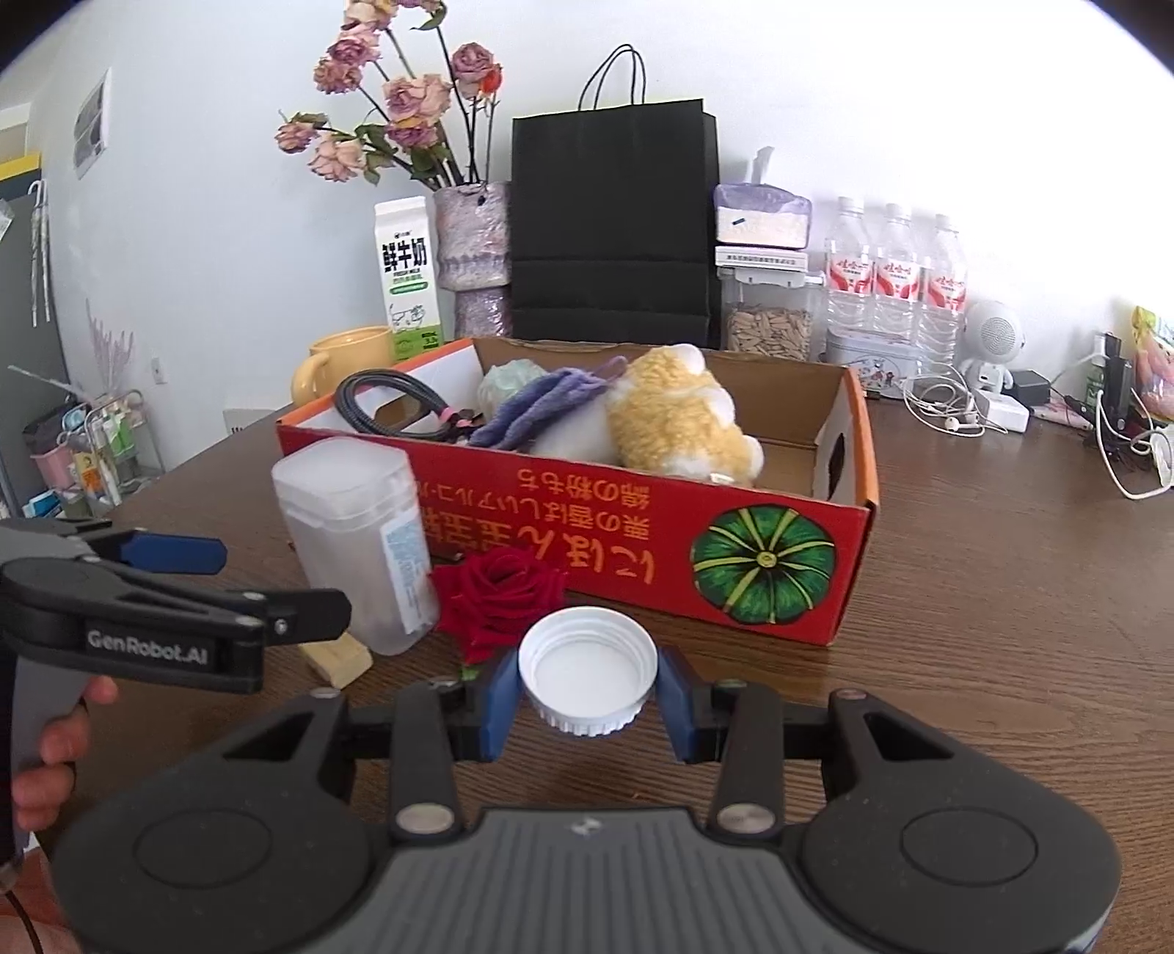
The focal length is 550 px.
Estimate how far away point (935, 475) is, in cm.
36.5
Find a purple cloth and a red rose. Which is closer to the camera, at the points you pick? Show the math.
Purple cloth: pixel (552, 395), depth: about 27.7 cm
Red rose: pixel (495, 594), depth: about 21.4 cm
Depths: 21.4 < 27.7
Answer: red rose
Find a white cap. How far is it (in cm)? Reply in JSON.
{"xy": [585, 660], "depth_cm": 13.9}
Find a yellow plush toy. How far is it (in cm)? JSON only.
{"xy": [670, 415], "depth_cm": 22.2}
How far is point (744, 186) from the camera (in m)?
0.475
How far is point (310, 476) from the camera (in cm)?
20.0
